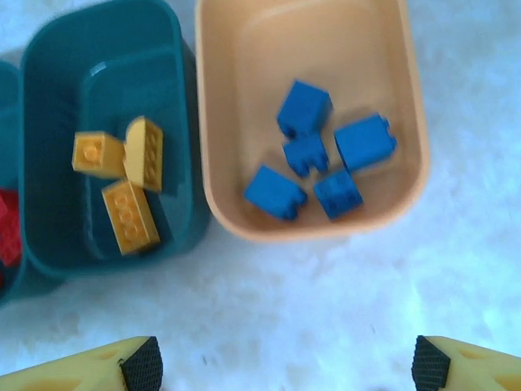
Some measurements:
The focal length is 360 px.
Q: To drag the blue brick at pixel (272, 193) away from the blue lego at pixel (364, 141), should I pull it rightward in the picture?
A: no
Q: If you removed whichever of the blue lego at pixel (364, 141) or the blue brick at pixel (272, 193) is further right in the image, which would remain?
A: the blue brick
